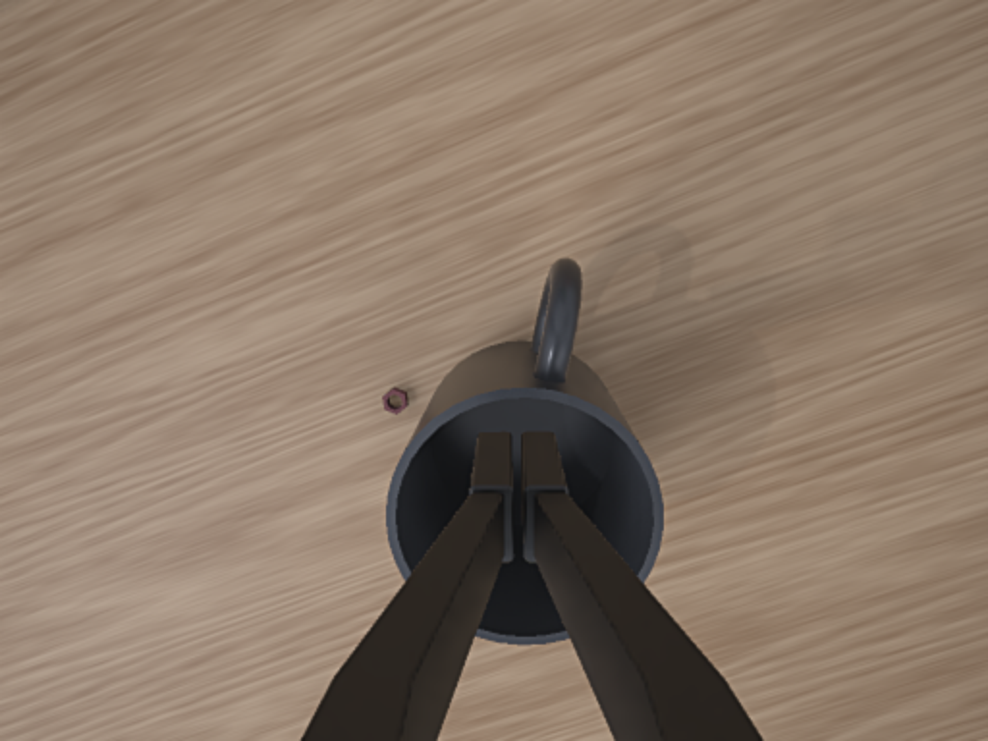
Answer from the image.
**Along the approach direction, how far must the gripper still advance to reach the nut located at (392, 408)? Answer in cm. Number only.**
10.9

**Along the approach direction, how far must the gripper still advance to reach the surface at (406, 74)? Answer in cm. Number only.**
11.5

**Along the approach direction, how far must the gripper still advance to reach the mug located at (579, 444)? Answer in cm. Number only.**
10.7

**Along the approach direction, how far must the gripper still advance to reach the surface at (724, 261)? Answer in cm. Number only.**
11.2

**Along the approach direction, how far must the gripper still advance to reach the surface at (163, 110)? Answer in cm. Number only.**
11.7

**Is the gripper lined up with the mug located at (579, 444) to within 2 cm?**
No.

